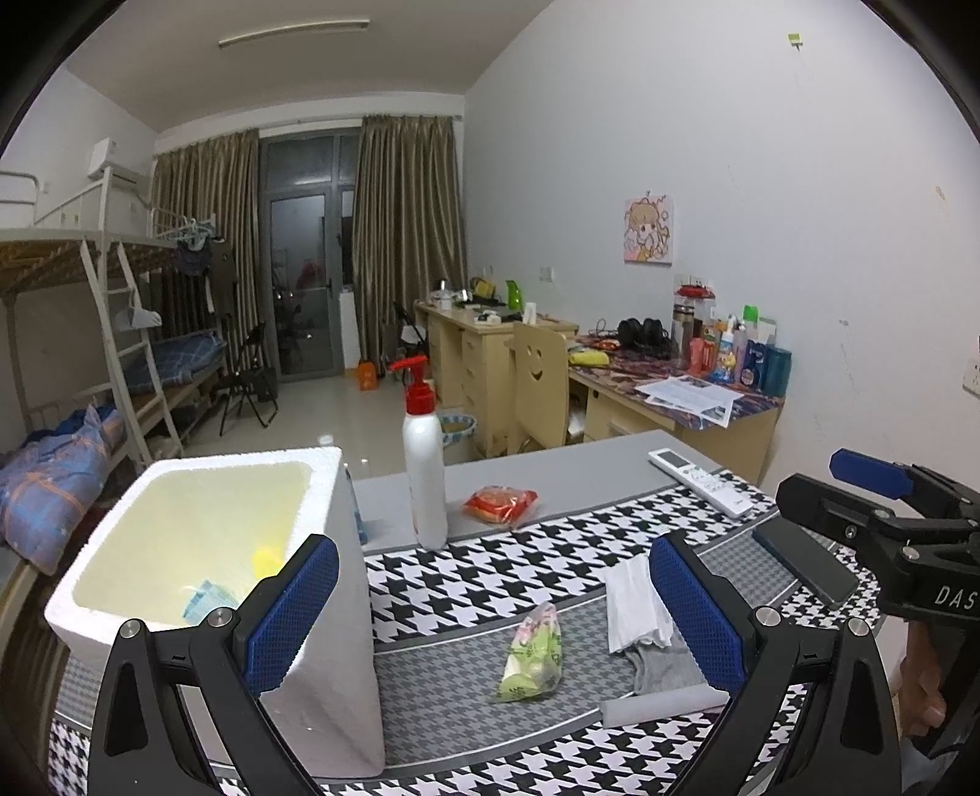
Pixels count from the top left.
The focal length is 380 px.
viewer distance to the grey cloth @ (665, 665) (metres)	0.234
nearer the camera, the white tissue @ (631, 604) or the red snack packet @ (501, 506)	white tissue
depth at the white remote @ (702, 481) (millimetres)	474
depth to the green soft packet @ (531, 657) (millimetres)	224
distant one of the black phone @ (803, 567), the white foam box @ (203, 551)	black phone
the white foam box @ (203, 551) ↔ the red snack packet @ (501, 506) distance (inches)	12.5
